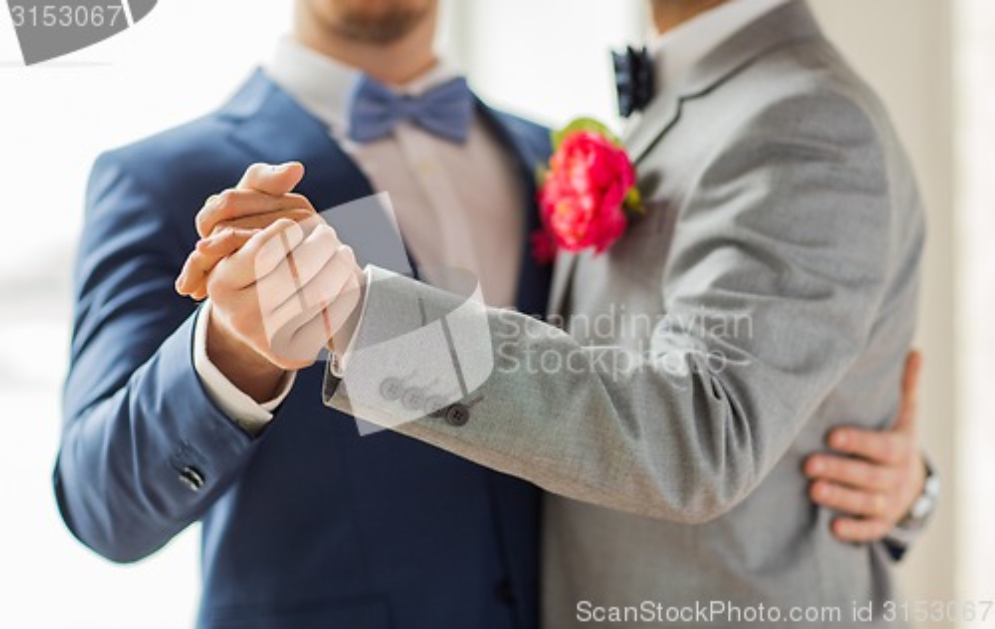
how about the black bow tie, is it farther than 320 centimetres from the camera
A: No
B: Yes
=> A
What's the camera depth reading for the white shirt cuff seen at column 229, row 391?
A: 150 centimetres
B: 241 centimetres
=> A
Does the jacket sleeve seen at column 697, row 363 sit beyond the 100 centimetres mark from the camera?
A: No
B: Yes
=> B
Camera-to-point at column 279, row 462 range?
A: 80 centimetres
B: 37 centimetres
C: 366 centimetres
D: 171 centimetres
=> D
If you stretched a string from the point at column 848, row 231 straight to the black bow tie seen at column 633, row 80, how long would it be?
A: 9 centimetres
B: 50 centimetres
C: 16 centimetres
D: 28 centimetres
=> D
